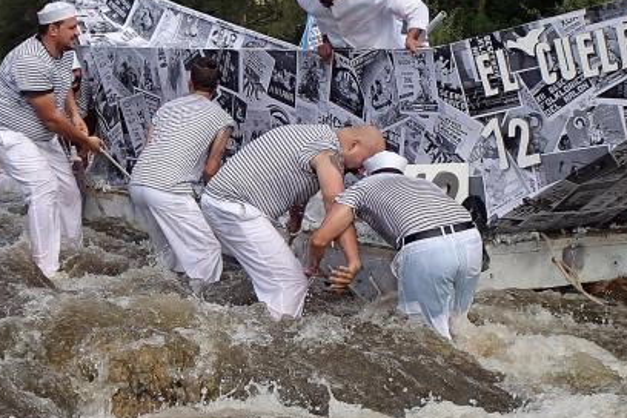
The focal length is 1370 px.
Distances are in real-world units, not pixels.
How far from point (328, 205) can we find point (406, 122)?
1.42 meters

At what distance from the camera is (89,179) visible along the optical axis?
14.1 meters

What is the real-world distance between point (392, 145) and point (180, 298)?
183 cm

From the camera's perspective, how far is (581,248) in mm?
10092

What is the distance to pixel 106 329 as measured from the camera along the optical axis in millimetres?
8482

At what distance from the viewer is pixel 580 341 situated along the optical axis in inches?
346

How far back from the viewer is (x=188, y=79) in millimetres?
11733

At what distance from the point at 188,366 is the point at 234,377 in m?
0.28

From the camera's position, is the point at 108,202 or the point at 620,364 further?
the point at 108,202

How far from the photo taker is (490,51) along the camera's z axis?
9067mm

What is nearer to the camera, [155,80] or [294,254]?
[294,254]

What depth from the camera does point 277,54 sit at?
10.4 m

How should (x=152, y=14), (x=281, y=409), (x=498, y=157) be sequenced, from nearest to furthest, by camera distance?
(x=281, y=409)
(x=498, y=157)
(x=152, y=14)

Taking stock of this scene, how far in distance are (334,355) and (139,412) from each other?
1310 millimetres

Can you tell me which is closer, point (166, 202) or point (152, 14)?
point (166, 202)

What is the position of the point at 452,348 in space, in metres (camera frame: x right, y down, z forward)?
(0.84, 0.83, 8.31)

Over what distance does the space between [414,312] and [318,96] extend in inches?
91.4

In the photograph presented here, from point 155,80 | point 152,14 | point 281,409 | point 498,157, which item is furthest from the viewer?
point 152,14

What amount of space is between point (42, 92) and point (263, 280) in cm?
244

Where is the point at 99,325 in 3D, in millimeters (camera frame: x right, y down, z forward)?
(-1363, 735, 8706)

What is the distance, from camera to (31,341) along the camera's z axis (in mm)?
8427

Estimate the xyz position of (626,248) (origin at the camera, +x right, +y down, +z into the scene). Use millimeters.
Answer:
(2334, 288, 10306)

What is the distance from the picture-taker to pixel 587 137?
884 cm
